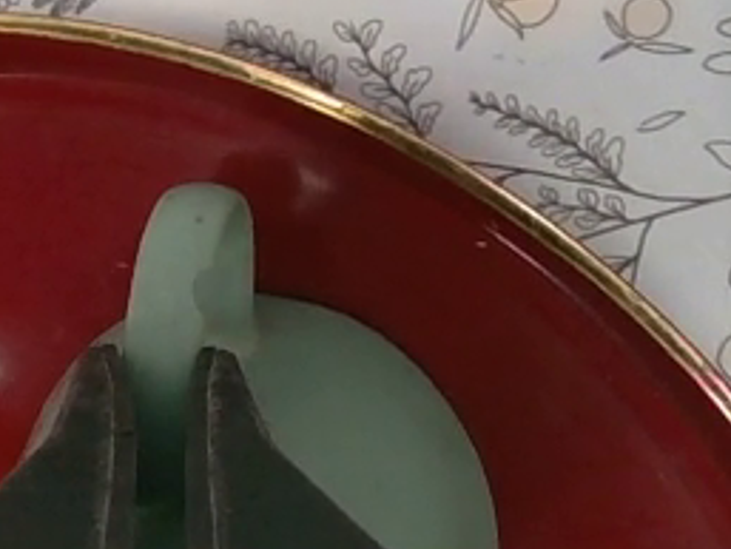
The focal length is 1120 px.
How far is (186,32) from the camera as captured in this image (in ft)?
0.597

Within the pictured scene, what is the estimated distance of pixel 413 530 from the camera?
6.38 inches

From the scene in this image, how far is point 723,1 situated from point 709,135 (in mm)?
20

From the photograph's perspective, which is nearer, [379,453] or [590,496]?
[379,453]

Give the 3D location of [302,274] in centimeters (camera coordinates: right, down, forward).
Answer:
(-1.1, 0.0, 18.5)

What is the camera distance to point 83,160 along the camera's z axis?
186 millimetres

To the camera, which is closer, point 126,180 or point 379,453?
point 379,453

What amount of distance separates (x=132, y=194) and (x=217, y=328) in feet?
0.164

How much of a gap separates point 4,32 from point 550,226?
0.082m

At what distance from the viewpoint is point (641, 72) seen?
0.175m

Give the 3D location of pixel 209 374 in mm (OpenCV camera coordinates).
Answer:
(-18, 12, 130)

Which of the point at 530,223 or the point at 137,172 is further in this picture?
the point at 137,172

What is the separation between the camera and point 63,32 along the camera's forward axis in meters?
0.156

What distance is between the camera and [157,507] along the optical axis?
0.431ft

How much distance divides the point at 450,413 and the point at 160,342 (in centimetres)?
6.0

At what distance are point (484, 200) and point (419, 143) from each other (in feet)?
0.038

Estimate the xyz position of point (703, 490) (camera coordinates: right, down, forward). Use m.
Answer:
(0.051, 0.033, 0.183)

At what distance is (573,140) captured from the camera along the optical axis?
17.9 cm

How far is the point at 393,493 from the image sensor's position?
161mm

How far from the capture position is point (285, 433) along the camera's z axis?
0.500ft

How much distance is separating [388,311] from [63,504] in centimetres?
10.0
